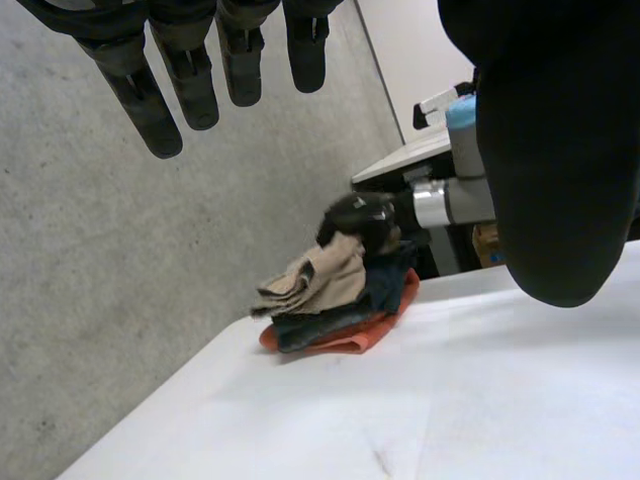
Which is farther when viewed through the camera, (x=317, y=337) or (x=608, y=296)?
(x=317, y=337)

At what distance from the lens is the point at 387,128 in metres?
2.479

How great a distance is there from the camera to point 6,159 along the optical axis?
620mm

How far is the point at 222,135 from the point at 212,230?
0.949 ft

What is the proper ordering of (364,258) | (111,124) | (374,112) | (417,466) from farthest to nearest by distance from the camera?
(374,112) → (111,124) → (364,258) → (417,466)

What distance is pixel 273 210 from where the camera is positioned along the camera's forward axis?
1.213 metres

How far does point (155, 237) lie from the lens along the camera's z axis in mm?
825

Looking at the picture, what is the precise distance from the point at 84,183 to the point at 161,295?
0.256 metres

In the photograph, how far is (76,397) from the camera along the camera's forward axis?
62.2 centimetres

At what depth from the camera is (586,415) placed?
0.326 meters

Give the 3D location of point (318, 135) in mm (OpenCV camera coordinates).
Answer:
(-4, -420, 1605)

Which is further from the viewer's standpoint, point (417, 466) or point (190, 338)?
point (190, 338)

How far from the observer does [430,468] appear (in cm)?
33.8

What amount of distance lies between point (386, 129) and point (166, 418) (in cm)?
217.6

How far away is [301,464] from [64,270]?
51.1cm

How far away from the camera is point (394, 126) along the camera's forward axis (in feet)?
8.657

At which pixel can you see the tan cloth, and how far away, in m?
(314, 283), 0.563 m

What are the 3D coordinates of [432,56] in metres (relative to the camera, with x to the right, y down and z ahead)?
(0.677, -1.112, 2.392)
